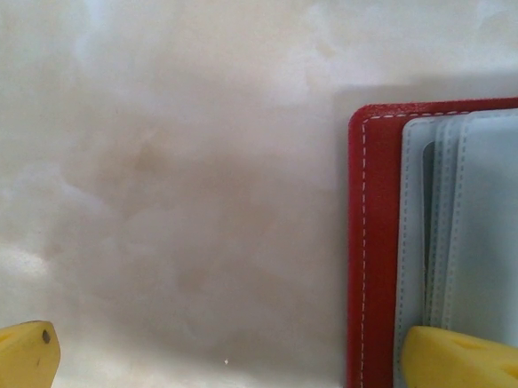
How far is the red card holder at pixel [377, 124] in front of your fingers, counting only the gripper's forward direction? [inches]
0.8 in or so.
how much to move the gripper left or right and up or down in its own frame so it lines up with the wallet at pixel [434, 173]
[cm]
To line the gripper up with the wallet at pixel [434, 173] in its own frame, it should move 5.0 cm right and 4.4 cm up.
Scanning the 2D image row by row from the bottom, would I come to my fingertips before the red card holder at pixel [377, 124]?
Yes.
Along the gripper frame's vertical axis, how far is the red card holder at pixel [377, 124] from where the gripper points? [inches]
The TCP, moving up or down in the gripper frame to center on the red card holder at pixel [377, 124], needs to go 2.1 in up.
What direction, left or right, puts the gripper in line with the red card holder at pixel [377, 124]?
For the red card holder at pixel [377, 124], it's right.
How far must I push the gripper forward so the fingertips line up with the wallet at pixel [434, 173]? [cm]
About 1.2 cm, forward only.
